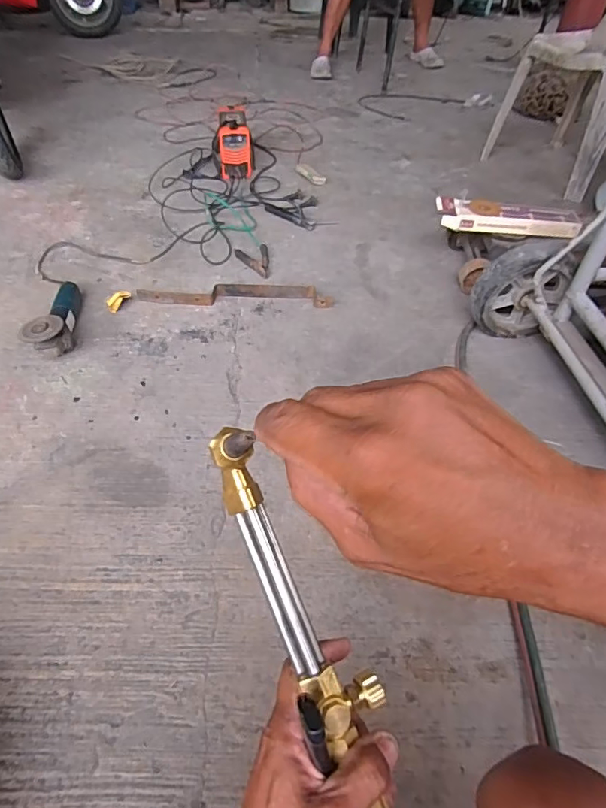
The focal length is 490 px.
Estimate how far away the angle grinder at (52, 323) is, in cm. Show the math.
Endpoints: (78, 286), (27, 343)
Actual size ≈ 18.4 cm
Size in pixels = √((78 - 27)² + (343 - 286)²) = 76 px
Depth = focal length · actual size / size in pixels = 490 · 18.4 / 76 = 118.6 cm
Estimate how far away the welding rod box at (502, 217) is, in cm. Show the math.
Endpoints: (437, 212), (585, 224)
Actual size ≈ 39.3 cm
Size in pixels = √((585 - 437)² + (224 - 212)²) = 148 px
Depth = focal length · actual size / size in pixels = 490 · 39.3 / 148 = 130.1 cm
